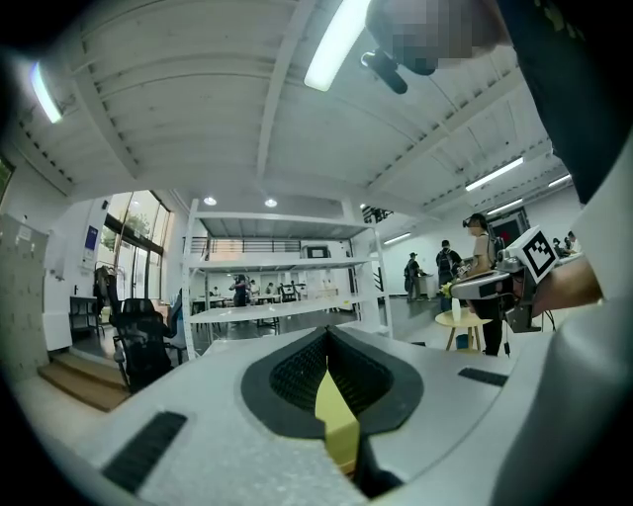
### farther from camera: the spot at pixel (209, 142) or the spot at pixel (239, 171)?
spot at pixel (239, 171)

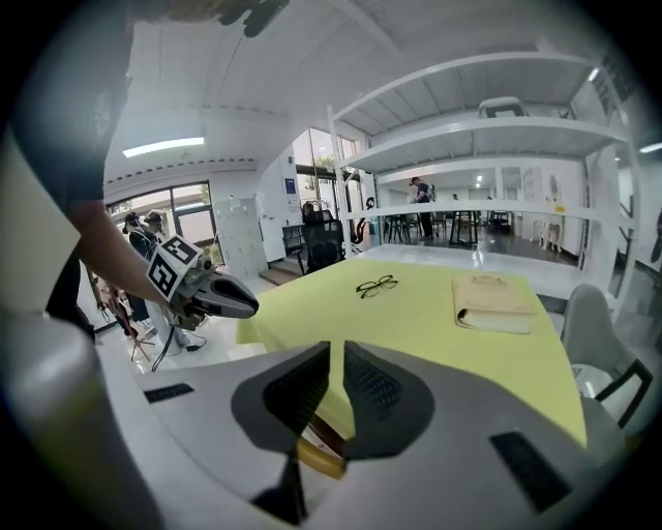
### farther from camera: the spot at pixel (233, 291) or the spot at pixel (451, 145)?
spot at pixel (451, 145)

